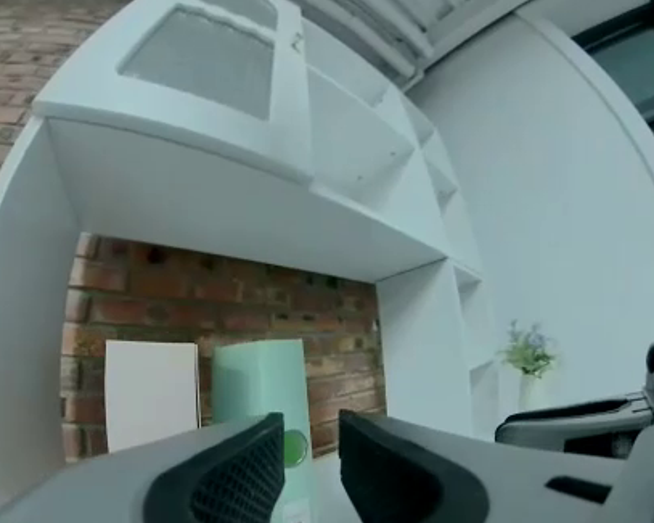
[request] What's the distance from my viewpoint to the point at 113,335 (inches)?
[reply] 12.6 inches
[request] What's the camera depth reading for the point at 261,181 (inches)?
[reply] 10.7 inches
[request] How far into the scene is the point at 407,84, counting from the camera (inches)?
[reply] 52.3 inches
